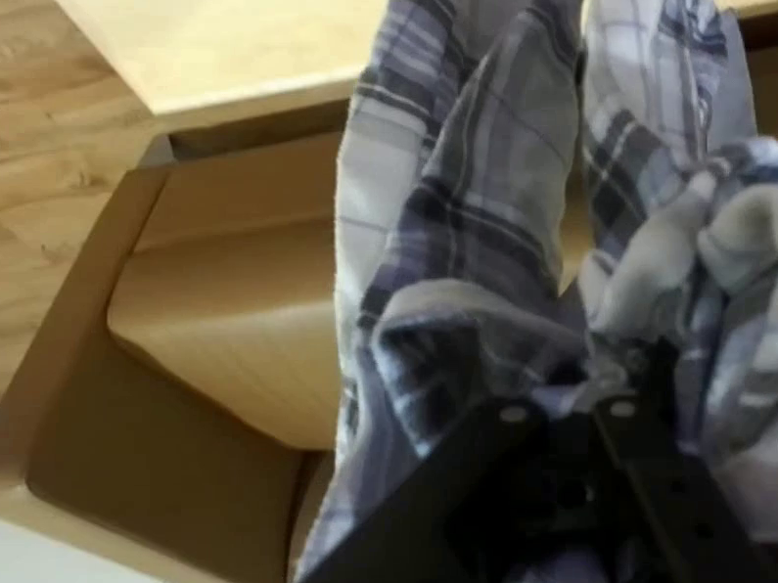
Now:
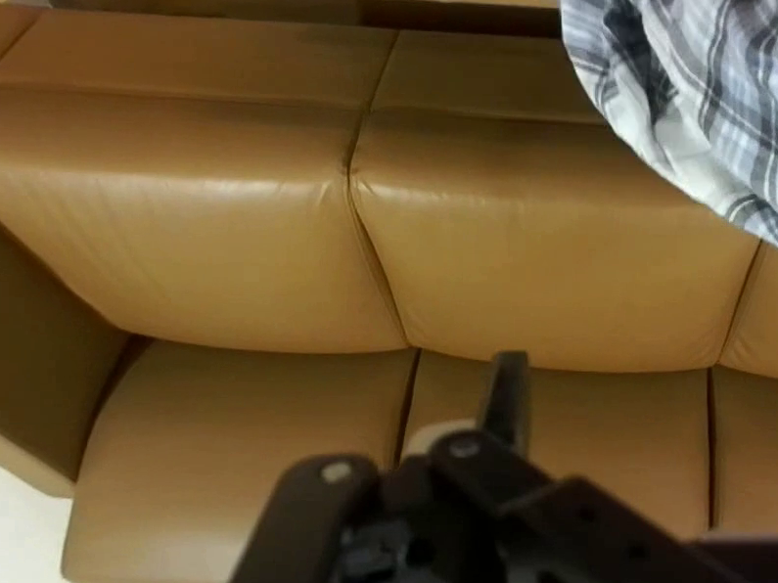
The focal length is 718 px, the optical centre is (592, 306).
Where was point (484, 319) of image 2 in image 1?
hidden
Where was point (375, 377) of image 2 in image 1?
hidden
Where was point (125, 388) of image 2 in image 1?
[312, 505]
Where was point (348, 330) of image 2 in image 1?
hidden
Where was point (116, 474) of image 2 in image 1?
out of view
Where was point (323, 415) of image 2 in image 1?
hidden
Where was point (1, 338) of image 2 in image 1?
[198, 486]
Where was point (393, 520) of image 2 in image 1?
on the gripper
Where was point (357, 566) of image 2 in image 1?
on the gripper
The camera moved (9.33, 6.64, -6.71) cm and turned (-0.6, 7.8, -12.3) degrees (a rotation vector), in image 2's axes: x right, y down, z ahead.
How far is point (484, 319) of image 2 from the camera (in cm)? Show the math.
In image 1: hidden, so can't triangulate
Estimated depth ≈ 118.0 cm
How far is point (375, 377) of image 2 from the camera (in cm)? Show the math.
In image 1: hidden, so can't triangulate
Estimated depth ≈ 130.4 cm
